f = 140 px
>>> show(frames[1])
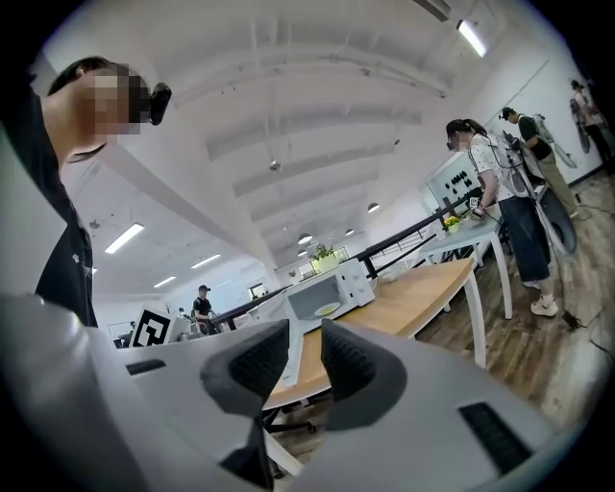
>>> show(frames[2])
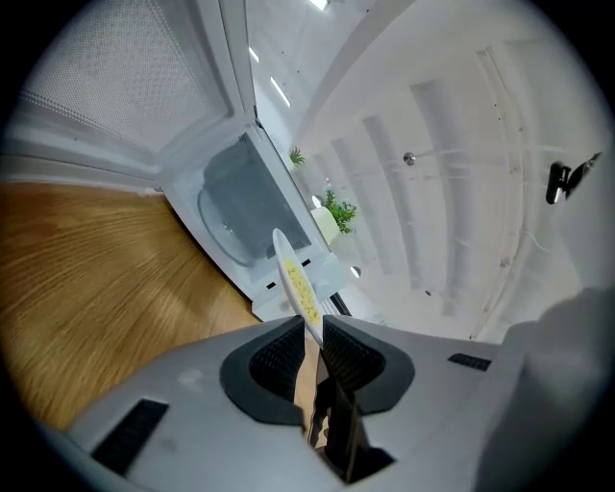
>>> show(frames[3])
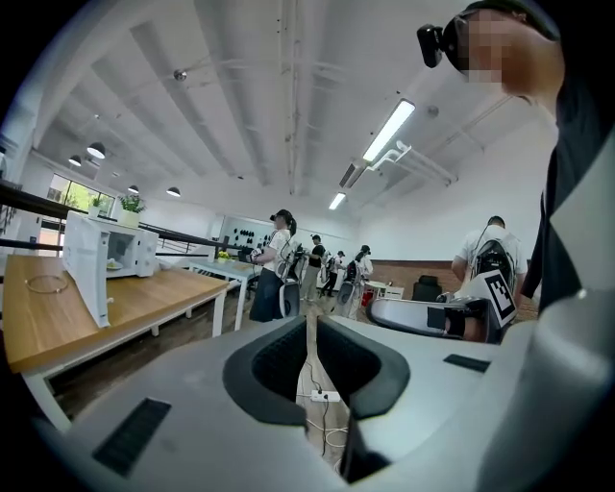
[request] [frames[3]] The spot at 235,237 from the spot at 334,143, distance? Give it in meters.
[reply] 5.13 m
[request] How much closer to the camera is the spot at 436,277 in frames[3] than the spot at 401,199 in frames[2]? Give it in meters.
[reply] 0.69 m
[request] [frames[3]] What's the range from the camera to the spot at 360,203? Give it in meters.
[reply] 4.77 m
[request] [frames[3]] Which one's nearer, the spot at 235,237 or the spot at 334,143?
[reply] The spot at 334,143
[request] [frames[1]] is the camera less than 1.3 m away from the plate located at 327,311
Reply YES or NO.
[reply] YES
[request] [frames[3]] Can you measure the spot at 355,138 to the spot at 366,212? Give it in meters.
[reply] 3.27 m
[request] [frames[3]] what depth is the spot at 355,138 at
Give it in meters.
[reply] 2.33 m
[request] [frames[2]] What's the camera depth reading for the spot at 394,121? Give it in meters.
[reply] 1.89 m
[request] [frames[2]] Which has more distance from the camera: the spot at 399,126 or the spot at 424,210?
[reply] The spot at 424,210
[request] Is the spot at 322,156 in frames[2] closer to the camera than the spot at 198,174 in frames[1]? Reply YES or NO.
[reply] NO
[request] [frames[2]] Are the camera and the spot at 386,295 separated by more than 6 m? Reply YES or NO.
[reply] NO
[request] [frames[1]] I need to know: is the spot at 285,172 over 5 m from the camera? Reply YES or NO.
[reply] NO
